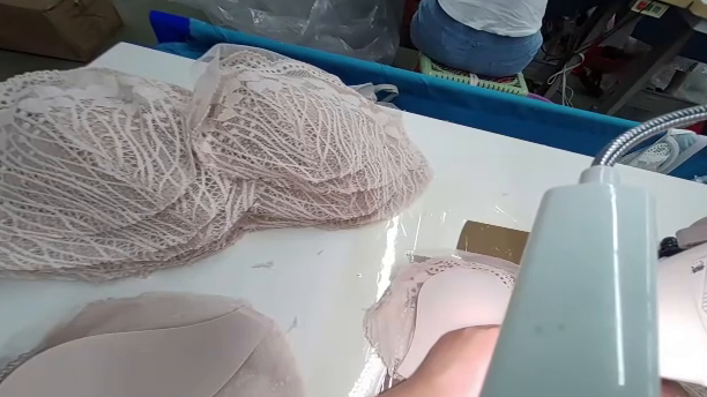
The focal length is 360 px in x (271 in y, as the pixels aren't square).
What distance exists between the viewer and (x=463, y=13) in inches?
37.31

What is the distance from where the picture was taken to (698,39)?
47.86 inches

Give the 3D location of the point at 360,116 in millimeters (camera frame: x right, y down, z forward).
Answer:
(11, -83, 318)

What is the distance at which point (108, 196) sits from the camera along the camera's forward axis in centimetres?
24.1

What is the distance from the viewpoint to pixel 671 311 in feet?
0.390

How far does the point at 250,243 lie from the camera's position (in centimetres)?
29.1

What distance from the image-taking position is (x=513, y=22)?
0.927 metres

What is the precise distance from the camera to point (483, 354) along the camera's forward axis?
178 millimetres

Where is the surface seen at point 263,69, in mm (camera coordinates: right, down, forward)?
(-57, -118, 312)

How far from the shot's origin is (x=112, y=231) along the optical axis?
0.252 m

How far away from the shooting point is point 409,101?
0.527 meters
